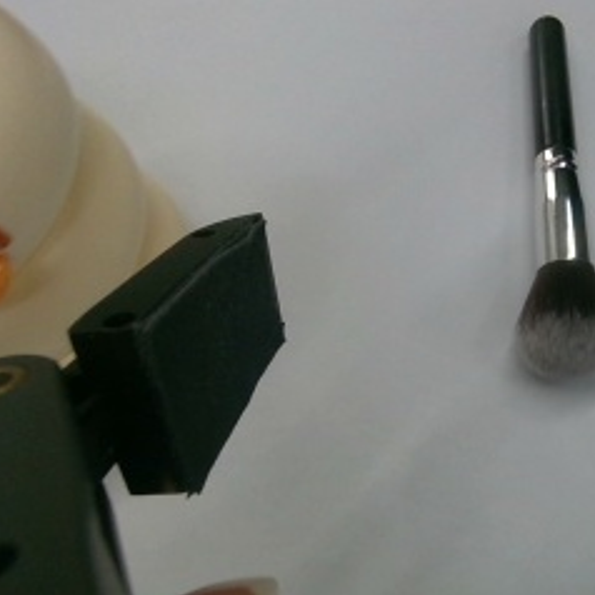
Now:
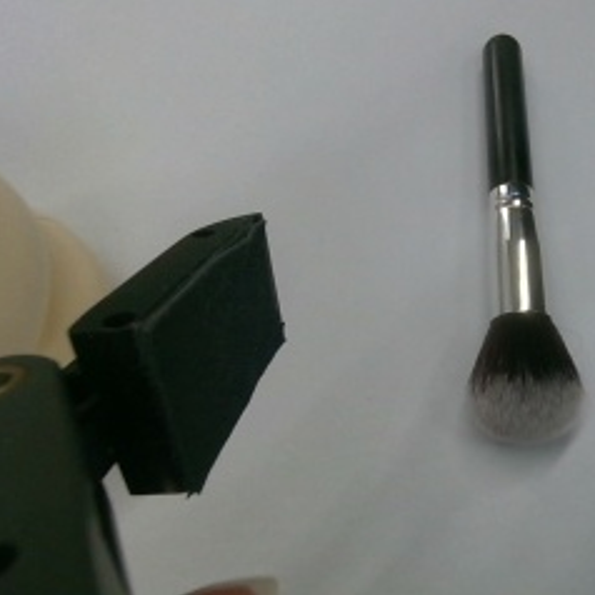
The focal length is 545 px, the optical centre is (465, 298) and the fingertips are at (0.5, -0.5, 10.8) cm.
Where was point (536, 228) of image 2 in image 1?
[580, 188]
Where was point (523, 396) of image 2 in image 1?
[571, 331]
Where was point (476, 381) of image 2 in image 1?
[525, 319]
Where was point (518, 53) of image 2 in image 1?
[563, 33]
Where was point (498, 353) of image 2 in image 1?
[546, 295]
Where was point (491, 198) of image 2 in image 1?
[537, 162]
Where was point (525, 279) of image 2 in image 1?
[570, 232]
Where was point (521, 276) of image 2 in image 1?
[566, 228]
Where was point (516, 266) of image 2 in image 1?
[561, 220]
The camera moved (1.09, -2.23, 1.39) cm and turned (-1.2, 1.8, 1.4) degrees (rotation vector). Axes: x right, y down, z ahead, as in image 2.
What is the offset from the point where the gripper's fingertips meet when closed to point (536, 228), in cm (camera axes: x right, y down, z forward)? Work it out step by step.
In image 1: (580, 188)
Lens distortion: small
Corrected for the turn = (580, 188) rotated by (1.2, -1.8, -1.4) degrees = (560, 174)
Disparity in y = 174 - 228 = -54 px
Pixels from centre = 174 - 298 = -124 px
Depth = (focal length * move down - pixels from centre * move ahead) / disparity = (545 * (-2.23) - (-124) * 1.39) / (-54) = (-1215.35 - (-172.36)) / (-54) = -1042.99 / (-54) = 19.3 cm
Right of the camera = (x - centre x) * depth / focal length = (536 - 465) * 19.3 / 545 = 2.5 cm
Down from the camera = (y - centre y) * depth / focal length = (228 - 298) * 19.3 / 545 = -2.5 cm
Offset = (right, down, depth) - fingertips = (2.5, -2.5, 19.3) - (0.5, -0.5, 10.8) = (2.0, -2.0, 8.5) cm
Between the fingers? no
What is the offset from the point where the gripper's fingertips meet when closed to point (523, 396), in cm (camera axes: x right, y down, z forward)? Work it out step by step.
In image 1: (571, 331)
Lens distortion: small
Corrected for the turn = (571, 331) rotated by (1.2, -1.8, -1.4) degrees = (554, 317)
Disparity in y = 317 - 396 = -79 px
Pixels from centre = 317 - 298 = 19 px
Depth = (focal length * move down - pixels from centre * move ahead) / disparity = (545 * (-2.23) - 19 * 1.39) / (-79) = (-1215.35 - 26.41) / (-79) = -1241.76 / (-79) = 15.7 cm
Right of the camera = (x - centre x) * depth / focal length = (523 - 465) * 15.7 / 545 = 1.7 cm
Down from the camera = (y - centre y) * depth / focal length = (396 - 298) * 15.7 / 545 = 2.8 cm
Offset = (right, down, depth) - fingertips = (1.7, 2.8, 15.7) - (0.5, -0.5, 10.8) = (1.2, 3.3, 4.9) cm
Between the fingers? no
